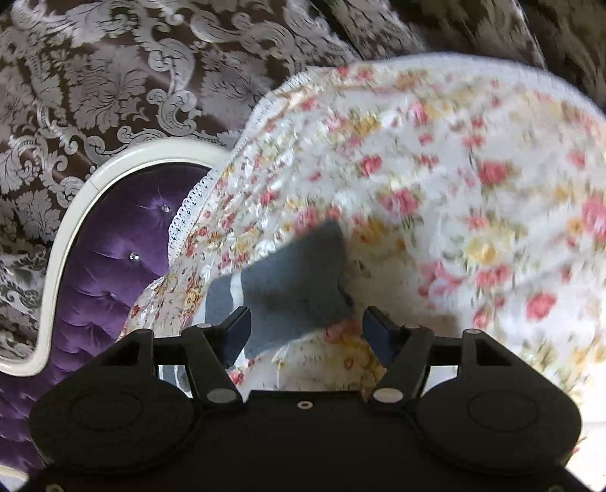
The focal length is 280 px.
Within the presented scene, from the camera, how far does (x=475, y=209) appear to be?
0.131m

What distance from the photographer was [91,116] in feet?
0.929

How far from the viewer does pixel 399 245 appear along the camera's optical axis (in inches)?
5.79

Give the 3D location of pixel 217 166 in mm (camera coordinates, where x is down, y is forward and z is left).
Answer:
(-118, 385, 130)

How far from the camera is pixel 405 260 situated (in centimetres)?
14.1

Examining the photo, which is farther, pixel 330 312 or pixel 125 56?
pixel 125 56

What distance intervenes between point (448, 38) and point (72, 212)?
1.877 feet

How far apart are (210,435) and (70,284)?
19.51 inches

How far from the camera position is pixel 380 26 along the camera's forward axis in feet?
0.818

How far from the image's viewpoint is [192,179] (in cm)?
37.7

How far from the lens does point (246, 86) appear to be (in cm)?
35.9

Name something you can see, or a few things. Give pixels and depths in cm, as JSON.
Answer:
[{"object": "headboard", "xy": [106, 265], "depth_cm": 36.2}, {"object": "bedspread", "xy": [455, 189], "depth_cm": 14.3}]

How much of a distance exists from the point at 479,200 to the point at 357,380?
0.373 feet

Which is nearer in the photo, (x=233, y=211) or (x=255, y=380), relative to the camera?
(x=255, y=380)

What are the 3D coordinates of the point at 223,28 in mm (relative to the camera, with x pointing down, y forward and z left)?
(-294, 282, 112)

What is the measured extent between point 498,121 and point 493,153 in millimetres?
32

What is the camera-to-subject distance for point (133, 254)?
0.373 m

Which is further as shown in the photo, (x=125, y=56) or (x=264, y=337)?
(x=125, y=56)
